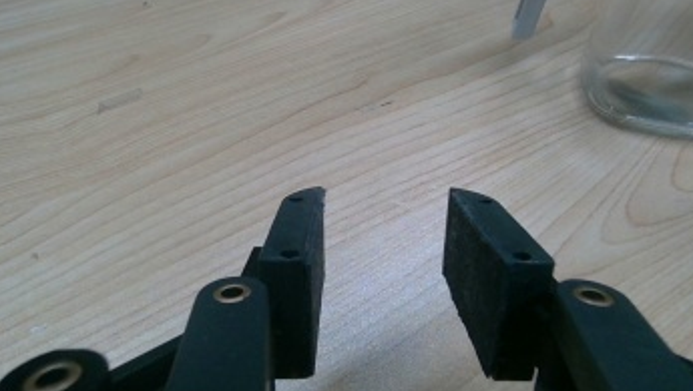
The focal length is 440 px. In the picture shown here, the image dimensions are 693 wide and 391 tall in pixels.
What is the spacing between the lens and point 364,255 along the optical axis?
211 mm

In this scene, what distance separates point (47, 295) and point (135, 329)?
4.1 cm

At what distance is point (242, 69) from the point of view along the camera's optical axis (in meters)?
0.300

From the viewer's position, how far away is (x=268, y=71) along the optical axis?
0.987 ft

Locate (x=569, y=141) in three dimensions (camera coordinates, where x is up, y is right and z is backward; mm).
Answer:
(33, 136, -266)

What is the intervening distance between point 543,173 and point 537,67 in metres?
0.105

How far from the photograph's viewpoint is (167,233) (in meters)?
0.208

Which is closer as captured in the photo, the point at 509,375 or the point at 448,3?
the point at 509,375

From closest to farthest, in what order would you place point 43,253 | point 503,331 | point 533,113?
point 503,331 → point 43,253 → point 533,113

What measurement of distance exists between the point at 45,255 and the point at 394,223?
16.1cm

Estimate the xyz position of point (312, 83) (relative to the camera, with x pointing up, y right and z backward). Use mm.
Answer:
(76, -23, -295)

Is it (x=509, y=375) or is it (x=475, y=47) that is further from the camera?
(x=475, y=47)

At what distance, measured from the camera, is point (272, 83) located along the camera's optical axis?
29.3cm

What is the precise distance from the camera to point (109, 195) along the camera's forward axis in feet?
0.715

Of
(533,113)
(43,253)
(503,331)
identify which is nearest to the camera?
(503,331)

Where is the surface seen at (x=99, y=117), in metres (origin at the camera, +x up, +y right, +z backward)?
(0.046, -0.147, -0.257)

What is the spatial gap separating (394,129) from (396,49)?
0.087 metres

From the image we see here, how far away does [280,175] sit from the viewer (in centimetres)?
24.0

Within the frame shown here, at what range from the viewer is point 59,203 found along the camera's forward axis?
0.686 feet

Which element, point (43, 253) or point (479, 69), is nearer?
point (43, 253)

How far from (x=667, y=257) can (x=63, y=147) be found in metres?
0.320

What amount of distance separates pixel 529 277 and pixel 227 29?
1.040ft

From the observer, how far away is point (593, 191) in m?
0.242
